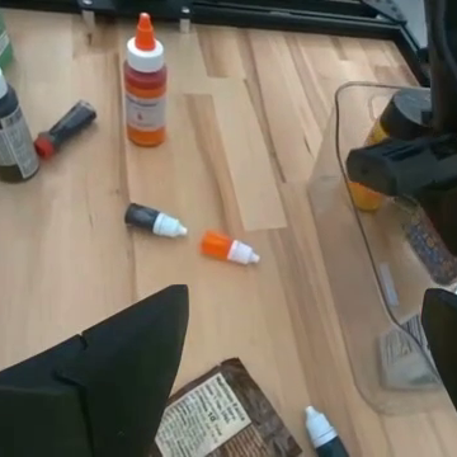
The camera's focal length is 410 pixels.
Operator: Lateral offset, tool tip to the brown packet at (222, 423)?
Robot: left by 4.6 centimeters
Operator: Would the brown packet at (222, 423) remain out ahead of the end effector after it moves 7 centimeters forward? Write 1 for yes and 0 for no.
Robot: 1
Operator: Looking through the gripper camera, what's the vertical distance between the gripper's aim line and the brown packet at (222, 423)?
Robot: down by 16.2 centimeters
